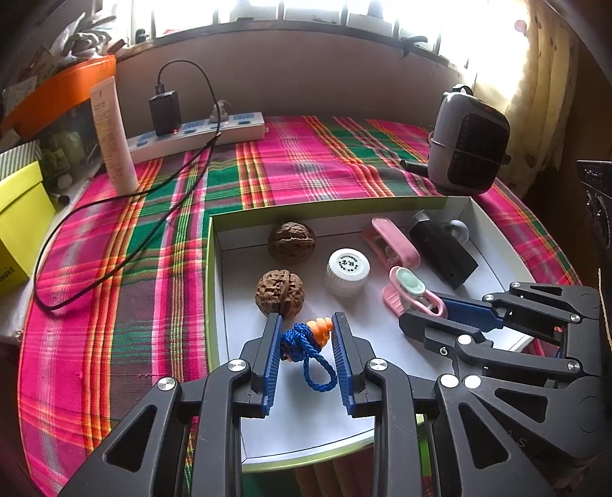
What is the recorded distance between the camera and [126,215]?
195 mm

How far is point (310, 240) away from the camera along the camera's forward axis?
154 millimetres

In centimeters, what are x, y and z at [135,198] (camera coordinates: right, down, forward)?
(-19.7, -7.1, 21.4)

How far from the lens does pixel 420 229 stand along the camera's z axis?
172 mm

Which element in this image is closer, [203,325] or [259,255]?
[203,325]

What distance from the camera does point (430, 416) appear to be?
0.197 ft

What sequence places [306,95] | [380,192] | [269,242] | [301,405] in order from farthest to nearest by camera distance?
1. [306,95]
2. [380,192]
3. [269,242]
4. [301,405]

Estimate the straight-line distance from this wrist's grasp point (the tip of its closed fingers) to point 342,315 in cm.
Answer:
2.5

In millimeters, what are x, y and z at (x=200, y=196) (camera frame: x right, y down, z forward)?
(-106, -64, 216)

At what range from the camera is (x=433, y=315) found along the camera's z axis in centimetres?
12.4

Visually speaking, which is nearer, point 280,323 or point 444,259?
point 280,323

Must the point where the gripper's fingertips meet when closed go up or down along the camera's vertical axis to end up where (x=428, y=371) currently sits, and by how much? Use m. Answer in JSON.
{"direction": "down", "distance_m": 0.036}

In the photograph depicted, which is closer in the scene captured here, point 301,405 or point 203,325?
point 301,405

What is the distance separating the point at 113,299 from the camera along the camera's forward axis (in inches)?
5.36

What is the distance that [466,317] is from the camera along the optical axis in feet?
0.390

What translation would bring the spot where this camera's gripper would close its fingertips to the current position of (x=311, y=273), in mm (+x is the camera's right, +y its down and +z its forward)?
(4, -25, 34)

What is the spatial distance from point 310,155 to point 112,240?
253 mm

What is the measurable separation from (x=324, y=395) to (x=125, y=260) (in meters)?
0.178

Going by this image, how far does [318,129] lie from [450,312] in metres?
0.353

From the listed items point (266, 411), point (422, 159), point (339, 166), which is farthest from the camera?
point (422, 159)

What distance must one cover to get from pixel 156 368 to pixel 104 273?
104 mm

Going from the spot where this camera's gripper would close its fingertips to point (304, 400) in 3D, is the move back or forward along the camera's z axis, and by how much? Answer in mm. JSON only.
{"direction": "back", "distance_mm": 20}

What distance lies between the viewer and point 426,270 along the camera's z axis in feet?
0.570

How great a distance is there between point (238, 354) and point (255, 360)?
0.047 m

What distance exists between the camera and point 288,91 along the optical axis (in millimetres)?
421

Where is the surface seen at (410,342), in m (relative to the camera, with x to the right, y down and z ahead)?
(0.068, 0.054, 0.135)

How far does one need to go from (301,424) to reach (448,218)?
22.4 cm
